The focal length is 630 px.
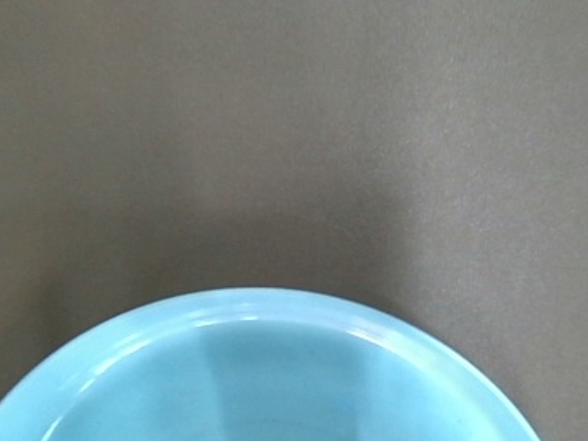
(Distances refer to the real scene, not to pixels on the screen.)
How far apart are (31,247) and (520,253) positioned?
14.6 cm

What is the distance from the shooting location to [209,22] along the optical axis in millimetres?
194

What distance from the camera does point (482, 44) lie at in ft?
0.61

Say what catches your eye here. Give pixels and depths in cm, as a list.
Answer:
- plate (93, 422): 18.8 cm

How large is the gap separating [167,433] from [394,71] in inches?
4.96

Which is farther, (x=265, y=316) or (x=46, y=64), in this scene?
(x=46, y=64)

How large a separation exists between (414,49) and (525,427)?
4.47 inches

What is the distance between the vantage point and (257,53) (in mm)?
192

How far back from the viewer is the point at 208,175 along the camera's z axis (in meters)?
0.19

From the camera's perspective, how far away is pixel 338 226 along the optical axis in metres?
0.19

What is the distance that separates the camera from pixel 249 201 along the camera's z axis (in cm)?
19.2

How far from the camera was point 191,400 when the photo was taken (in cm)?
18.6

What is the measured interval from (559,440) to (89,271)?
0.498 feet

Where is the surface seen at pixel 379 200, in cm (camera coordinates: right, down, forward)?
(2.6, -0.6, 18.8)

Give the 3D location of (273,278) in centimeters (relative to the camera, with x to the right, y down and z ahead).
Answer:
(-0.6, 1.8, 19.1)

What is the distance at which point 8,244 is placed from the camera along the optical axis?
0.20m
